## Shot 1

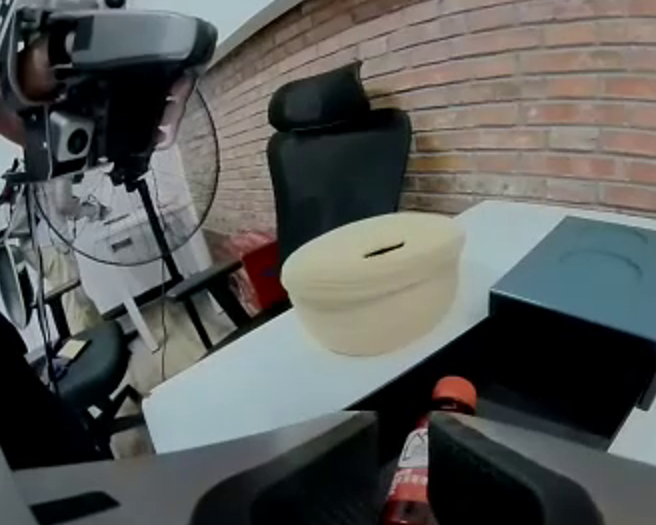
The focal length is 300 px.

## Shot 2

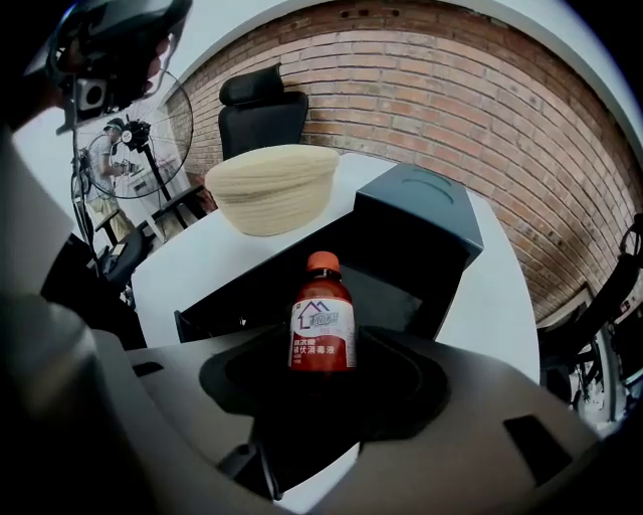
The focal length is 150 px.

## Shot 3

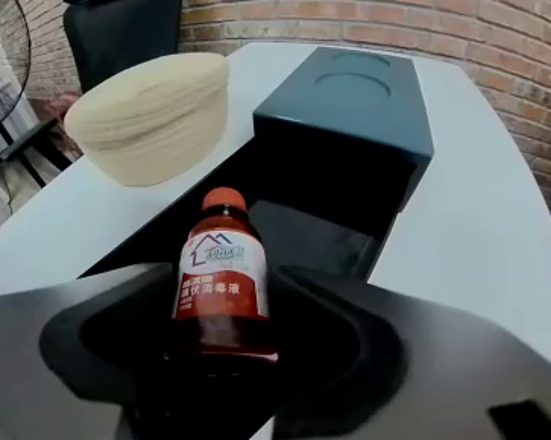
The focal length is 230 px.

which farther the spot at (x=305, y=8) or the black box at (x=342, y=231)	The spot at (x=305, y=8)
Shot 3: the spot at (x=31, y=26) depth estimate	0.573 m
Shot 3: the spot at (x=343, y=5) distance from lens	0.452 m
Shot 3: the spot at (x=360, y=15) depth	0.466 m
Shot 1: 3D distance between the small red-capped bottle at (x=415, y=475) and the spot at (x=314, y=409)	0.130 m
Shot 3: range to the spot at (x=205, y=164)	0.252 m
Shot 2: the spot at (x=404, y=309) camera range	0.141 m
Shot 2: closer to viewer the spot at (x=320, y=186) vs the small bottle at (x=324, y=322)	The small bottle at (x=324, y=322)
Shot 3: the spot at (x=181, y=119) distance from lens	0.199 m
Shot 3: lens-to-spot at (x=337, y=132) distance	0.180 m
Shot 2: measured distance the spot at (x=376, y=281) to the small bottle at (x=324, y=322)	0.096 m
